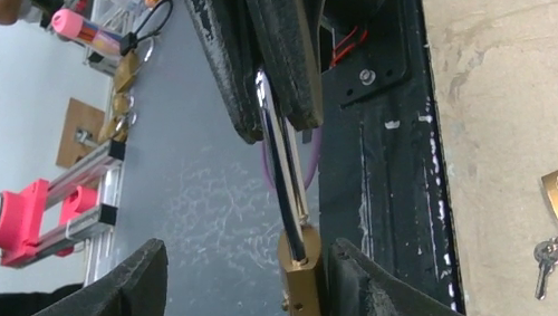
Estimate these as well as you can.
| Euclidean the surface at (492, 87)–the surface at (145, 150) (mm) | 501 |
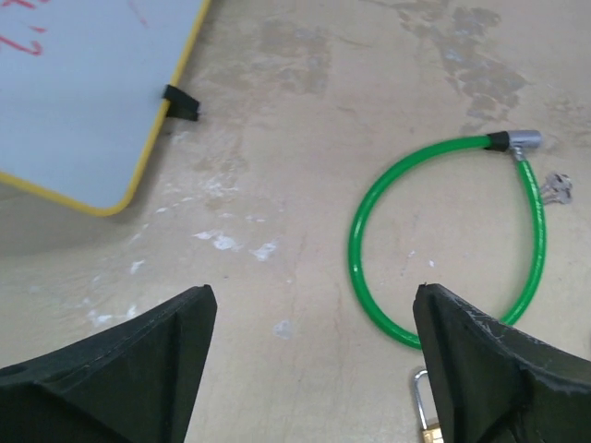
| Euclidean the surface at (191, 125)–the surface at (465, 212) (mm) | 277 |
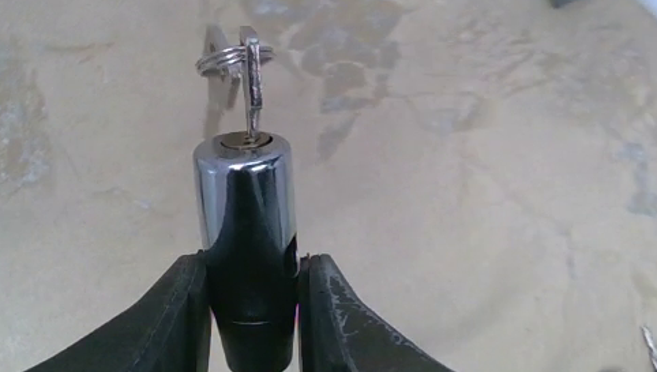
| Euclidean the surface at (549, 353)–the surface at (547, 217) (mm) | 89 |
